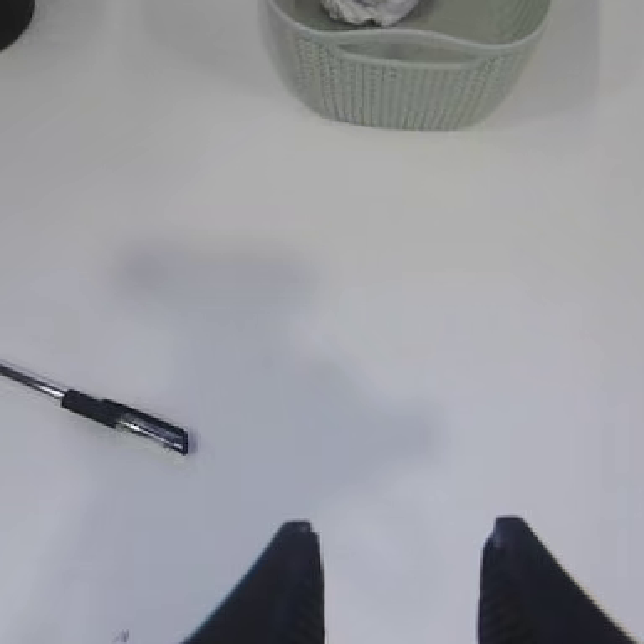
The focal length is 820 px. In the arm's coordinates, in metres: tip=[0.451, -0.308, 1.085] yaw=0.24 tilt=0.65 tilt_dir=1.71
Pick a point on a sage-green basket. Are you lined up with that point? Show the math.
Sage-green basket: pixel (438, 71)
Going straight down, the gripper lands at: (342, 552)
Error right in the image ≈ 0.046 m
Error up in the image ≈ 0.238 m
Image right, in the arm's axes = (cos(yaw), sin(yaw)) = (cos(0.24), sin(0.24)) = (0.971, 0.238)
Image up, in the arm's axes = (-sin(yaw), cos(yaw)) = (-0.238, 0.971)
Move = error right × image right + error up × image up = 0.046 × (0.971, 0.238) + 0.238 × (-0.238, 0.971) = (-0.012, 0.242) m
Target = tip + move = (0.451, -0.308) + (-0.012, 0.242) = (0.439, -0.066) m
Distance to move = √((-0.012)² + 0.242²) = 0.242 m
Lined up (within 0.02 m)? 0.242 ≥ 0.02, so no
